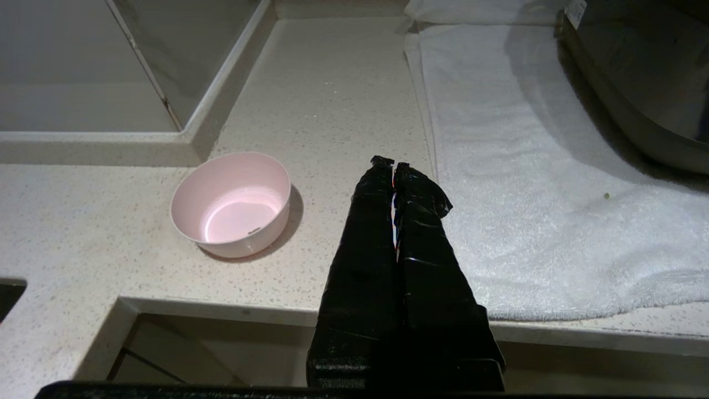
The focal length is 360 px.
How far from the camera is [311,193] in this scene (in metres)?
0.410

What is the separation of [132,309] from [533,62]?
0.601m

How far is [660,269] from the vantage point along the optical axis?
1.036 ft

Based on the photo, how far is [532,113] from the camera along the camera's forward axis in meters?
0.457

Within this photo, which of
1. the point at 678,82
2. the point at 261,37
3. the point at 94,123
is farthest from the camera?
the point at 261,37

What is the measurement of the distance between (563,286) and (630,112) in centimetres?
19.5

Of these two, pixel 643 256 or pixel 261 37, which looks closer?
pixel 643 256

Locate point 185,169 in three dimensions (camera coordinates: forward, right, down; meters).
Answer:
(0.437, -0.206, -0.044)

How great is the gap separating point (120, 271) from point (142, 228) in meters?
0.051

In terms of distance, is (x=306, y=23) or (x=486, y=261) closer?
(x=486, y=261)

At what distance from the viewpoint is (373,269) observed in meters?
0.088

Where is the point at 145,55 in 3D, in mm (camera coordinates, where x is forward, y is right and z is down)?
(355, -209, -150)

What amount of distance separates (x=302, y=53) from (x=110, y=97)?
1.016 ft

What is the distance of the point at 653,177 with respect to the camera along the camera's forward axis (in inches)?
14.74

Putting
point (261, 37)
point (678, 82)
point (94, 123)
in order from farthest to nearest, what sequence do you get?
1. point (261, 37)
2. point (94, 123)
3. point (678, 82)

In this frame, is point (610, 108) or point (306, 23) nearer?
point (610, 108)

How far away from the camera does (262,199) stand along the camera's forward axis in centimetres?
40.1

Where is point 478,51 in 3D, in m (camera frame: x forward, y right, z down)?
(0.555, 0.192, -0.239)

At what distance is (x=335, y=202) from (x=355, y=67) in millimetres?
268

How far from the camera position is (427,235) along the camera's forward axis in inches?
3.91

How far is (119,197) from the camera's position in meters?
0.417

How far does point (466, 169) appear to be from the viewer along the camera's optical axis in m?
0.409

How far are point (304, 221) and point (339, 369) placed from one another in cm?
32.5
